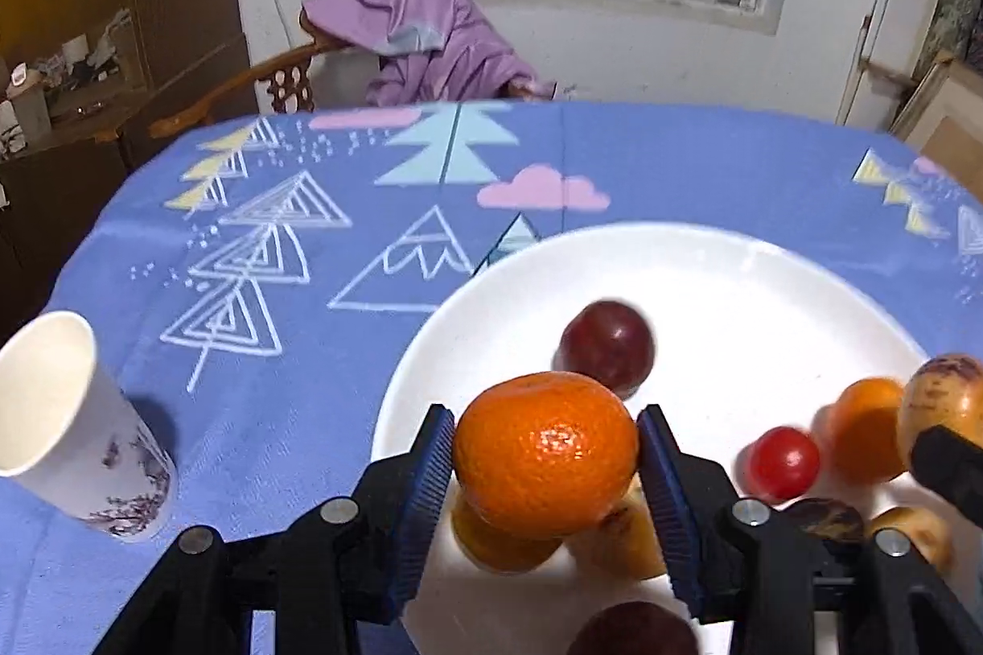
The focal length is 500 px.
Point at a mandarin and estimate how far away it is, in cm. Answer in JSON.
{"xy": [543, 450], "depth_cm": 10.0}
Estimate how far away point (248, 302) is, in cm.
24.7
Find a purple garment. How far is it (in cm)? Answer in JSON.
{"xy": [436, 47], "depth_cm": 80.1}
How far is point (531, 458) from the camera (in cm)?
10.0
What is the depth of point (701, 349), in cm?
23.3
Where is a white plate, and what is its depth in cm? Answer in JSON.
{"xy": [762, 334], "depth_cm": 24.0}
